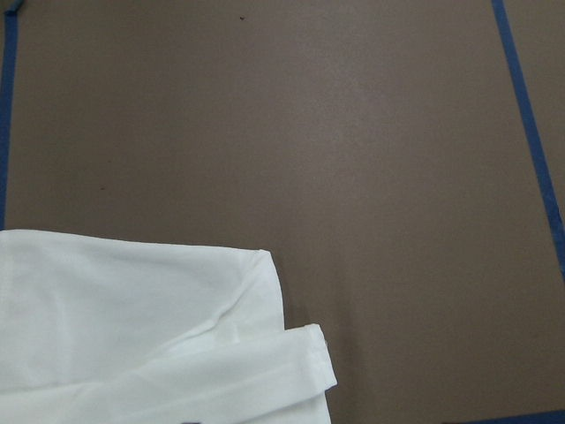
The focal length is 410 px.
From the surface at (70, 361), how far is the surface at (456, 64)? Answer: 0.359 meters
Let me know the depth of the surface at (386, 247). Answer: 0.290 meters
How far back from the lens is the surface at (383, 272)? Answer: 0.286 meters
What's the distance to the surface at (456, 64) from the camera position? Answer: 0.328 meters
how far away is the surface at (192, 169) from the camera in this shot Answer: 0.302 meters
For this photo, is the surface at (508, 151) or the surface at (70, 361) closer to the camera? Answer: The surface at (70, 361)
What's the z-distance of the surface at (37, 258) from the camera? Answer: 0.283 meters
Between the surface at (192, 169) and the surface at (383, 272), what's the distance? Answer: 0.157 meters
